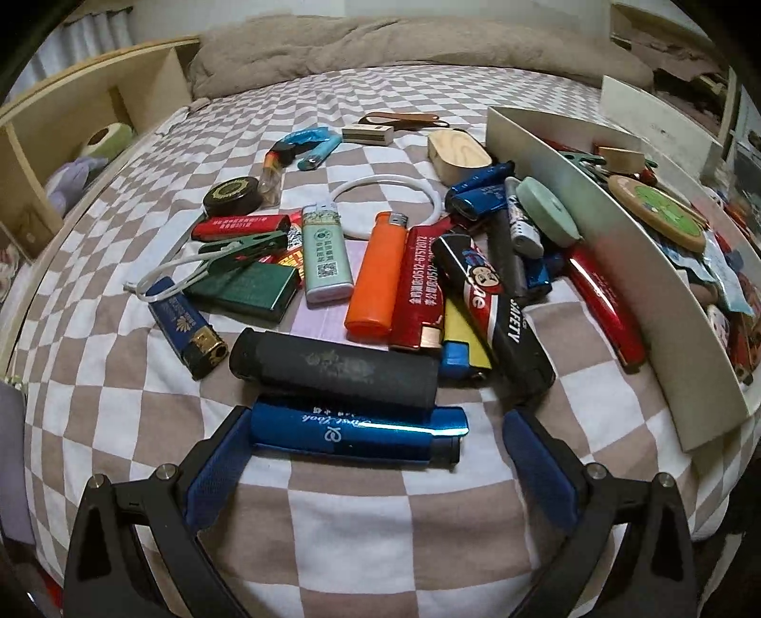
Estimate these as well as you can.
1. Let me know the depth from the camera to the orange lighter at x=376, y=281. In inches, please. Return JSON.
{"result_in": 5.0}
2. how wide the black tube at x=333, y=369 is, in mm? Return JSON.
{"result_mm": 20}
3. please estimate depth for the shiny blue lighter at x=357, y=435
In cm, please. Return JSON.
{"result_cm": 9.1}
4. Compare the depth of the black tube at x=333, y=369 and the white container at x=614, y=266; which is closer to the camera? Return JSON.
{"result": "black tube"}
